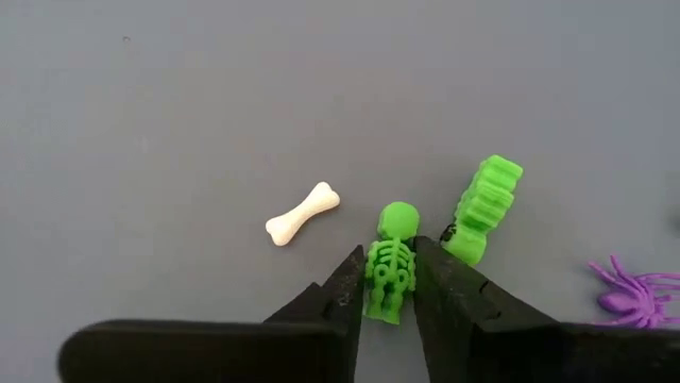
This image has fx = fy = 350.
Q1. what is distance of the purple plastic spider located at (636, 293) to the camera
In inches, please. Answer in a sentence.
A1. The z-distance from the camera to the purple plastic spider located at (636, 293) is 3.8 in.

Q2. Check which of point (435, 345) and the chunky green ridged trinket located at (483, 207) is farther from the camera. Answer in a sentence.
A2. Given point (435, 345) and the chunky green ridged trinket located at (483, 207), the farther one from the lens is the chunky green ridged trinket located at (483, 207).

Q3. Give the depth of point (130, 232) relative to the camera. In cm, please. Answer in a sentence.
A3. The camera is separated from point (130, 232) by 10.4 cm.

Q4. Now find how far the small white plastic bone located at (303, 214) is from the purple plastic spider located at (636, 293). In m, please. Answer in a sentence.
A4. The distance of the purple plastic spider located at (636, 293) from the small white plastic bone located at (303, 214) is about 0.097 m.

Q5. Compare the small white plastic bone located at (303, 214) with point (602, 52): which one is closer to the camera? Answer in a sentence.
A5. Weighing the small white plastic bone located at (303, 214) against point (602, 52) for camera distance, the nearer is the small white plastic bone located at (303, 214).

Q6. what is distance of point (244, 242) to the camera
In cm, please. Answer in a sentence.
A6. In camera coordinates, point (244, 242) has a depth of 10.2 cm.

